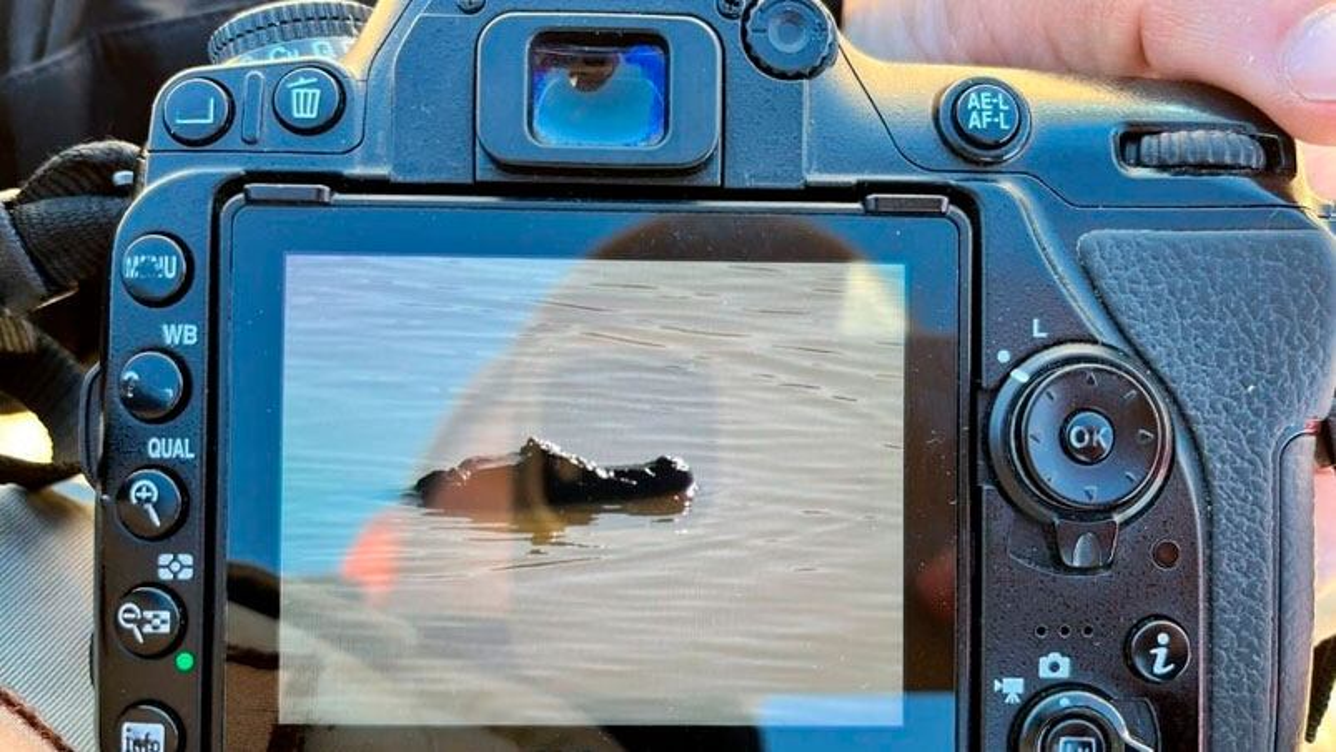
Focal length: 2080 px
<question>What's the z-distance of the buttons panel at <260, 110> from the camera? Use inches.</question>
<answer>8.6 in.</answer>
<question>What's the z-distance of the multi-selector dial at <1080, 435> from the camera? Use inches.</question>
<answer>8.5 in.</answer>
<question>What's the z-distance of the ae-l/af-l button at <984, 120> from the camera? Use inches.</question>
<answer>8.7 in.</answer>
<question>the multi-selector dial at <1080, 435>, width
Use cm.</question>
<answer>1.9 cm.</answer>
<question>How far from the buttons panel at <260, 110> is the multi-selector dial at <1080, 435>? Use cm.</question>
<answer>9.2 cm.</answer>
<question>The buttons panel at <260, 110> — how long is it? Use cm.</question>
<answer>2.1 cm.</answer>
